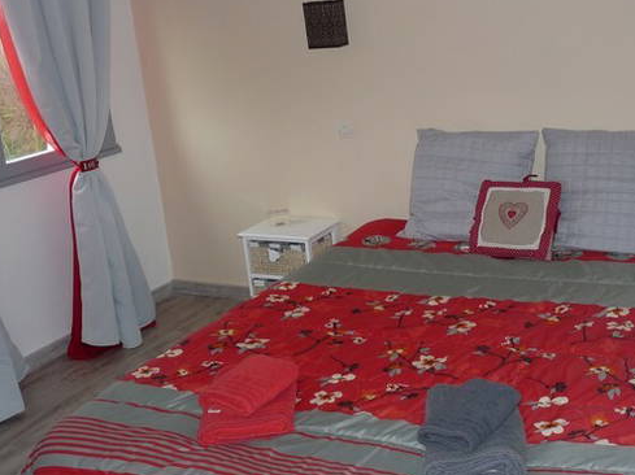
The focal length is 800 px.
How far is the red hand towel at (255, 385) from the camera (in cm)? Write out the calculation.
Opposite edges: (203, 410), (293, 361)
Physical size ≈ 25.6 cm
Size in pixels = √((293 - 203)² + (410 - 361)²) = 102 px
Depth = focal length × physical size / size in pixels = 800 × 25.6 / 102 = 200.8 cm
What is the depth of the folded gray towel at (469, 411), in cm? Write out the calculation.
Opposite edges: (424, 413), (519, 413)
Physical size ≈ 20.5 cm
Size in pixels = 519 - 424 = 95 px
Depth = focal length × physical size / size in pixels = 800 × 20.5 / 95 = 172.6 cm
